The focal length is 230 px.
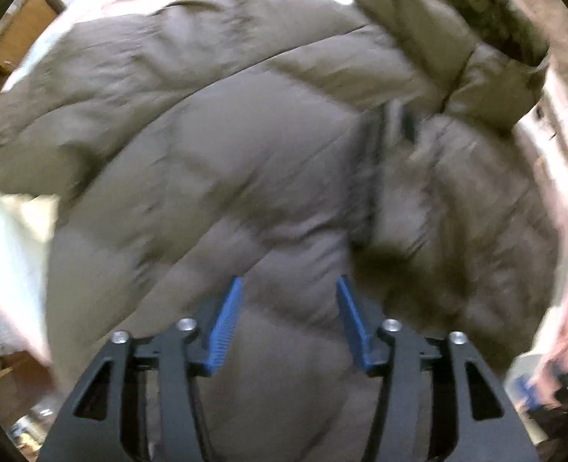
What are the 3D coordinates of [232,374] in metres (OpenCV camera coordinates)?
(-0.035, 0.099, 0.136)

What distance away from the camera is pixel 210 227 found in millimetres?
140

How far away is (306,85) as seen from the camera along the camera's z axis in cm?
14.4

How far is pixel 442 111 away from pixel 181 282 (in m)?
0.257

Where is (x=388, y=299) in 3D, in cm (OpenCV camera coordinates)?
(8.0, 5.4, 16.3)

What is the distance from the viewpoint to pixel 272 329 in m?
0.146

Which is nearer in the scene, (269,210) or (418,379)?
(418,379)

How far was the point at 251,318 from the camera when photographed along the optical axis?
144mm

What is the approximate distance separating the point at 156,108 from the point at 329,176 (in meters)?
0.131

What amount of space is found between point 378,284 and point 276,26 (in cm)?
21.8

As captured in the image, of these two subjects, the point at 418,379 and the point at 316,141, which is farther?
the point at 316,141

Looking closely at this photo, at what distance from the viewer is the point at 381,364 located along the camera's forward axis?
6.2cm

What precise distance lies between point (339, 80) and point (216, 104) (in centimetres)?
9.2

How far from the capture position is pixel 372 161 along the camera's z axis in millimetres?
152

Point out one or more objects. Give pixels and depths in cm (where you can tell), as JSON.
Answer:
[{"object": "big brown-grey puffer jacket", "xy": [231, 161], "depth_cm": 13.9}, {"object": "pale pink bed cover", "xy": [555, 138]}]

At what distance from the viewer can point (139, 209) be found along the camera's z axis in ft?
0.432

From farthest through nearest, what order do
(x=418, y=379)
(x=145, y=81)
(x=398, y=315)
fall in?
(x=398, y=315)
(x=145, y=81)
(x=418, y=379)

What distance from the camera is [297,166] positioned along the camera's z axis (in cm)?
14.6
